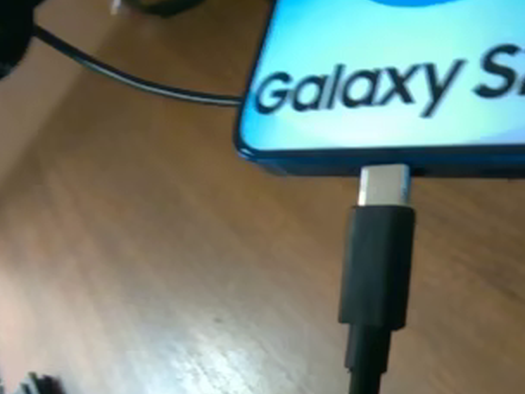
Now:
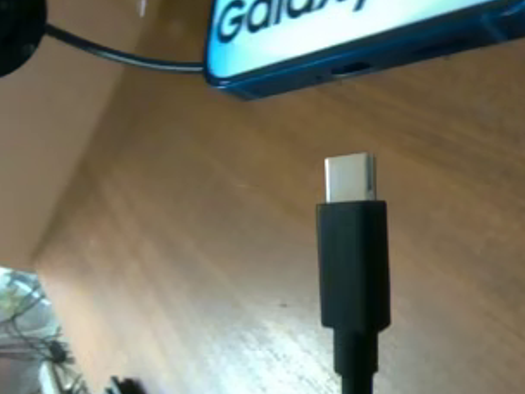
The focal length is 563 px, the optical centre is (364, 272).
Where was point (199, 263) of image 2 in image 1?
[138, 268]
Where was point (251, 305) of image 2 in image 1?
[186, 316]
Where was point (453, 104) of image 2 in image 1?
hidden
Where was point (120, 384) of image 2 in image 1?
[37, 381]
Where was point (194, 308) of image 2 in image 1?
[127, 312]
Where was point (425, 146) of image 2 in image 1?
hidden
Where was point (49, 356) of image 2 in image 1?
out of view
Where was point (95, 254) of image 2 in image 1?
[31, 245]
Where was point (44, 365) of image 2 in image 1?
out of view
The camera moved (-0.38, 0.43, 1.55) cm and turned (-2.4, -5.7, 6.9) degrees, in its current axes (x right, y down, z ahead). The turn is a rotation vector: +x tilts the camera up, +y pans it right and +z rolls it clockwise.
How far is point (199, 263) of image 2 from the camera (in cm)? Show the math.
Same point in image 1: (138, 268)
Lens distortion: small
With the camera's turn undone = (138, 268) rotated by (2.4, 5.7, -6.9) degrees = (200, 268)
Parallax in y = 268 − 263 = 5 px, too small to triangulate
Depth by eye ≈ 53.2 cm
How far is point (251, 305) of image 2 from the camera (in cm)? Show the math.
Same point in image 1: (186, 316)
Lens distortion: small
With the camera's turn undone = (186, 316) rotated by (2.4, 5.7, -6.9) degrees = (251, 309)
Parallax in y = 309 − 305 = 4 px, too small to triangulate
Depth by eye ≈ 46.8 cm
